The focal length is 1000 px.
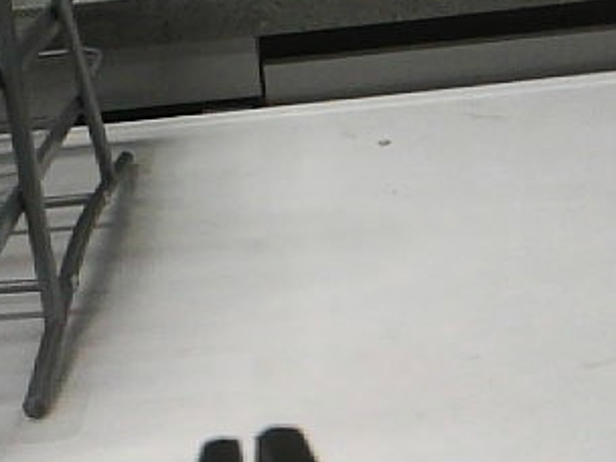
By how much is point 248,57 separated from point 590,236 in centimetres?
30.4

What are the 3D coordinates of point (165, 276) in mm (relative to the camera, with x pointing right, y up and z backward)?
(-78, -25, -539)

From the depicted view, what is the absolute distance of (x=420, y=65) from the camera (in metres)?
0.74

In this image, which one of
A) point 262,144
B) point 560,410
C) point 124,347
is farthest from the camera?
point 262,144

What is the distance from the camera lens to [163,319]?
499 millimetres

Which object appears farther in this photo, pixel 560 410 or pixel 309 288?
pixel 309 288

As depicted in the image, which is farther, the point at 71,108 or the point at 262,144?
the point at 262,144

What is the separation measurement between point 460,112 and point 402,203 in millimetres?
140

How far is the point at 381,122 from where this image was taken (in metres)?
0.70

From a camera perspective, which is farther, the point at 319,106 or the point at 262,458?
the point at 319,106

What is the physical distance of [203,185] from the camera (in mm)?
635

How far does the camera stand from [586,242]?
53.0 cm

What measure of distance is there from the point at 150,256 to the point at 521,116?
0.28m

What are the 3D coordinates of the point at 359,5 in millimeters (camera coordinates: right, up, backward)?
(36, 160, -712)

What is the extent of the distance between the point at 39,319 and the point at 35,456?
4.42 inches

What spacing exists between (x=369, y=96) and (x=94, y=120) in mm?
232

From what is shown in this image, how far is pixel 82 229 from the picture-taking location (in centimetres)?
54.9

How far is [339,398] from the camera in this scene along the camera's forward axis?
0.43 meters

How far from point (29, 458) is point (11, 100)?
0.522ft

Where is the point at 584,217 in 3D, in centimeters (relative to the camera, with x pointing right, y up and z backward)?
(14.9, 0.7, -55.3)

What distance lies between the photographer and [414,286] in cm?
50.5

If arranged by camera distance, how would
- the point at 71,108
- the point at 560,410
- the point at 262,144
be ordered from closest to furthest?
1. the point at 560,410
2. the point at 71,108
3. the point at 262,144

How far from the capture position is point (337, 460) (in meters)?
0.40
